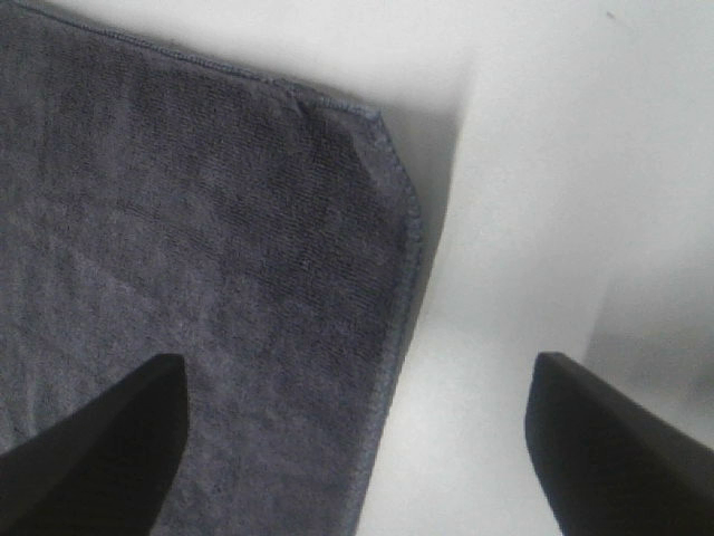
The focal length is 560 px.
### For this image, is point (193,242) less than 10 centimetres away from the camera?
No.

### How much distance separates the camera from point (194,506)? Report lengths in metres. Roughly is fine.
0.23 metres.

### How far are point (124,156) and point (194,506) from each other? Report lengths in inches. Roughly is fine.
6 inches.

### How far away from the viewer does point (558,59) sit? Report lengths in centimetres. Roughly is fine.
14 centimetres.

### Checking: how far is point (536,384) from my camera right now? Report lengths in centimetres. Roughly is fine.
12 centimetres.

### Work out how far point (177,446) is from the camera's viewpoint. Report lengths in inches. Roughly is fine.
5 inches.

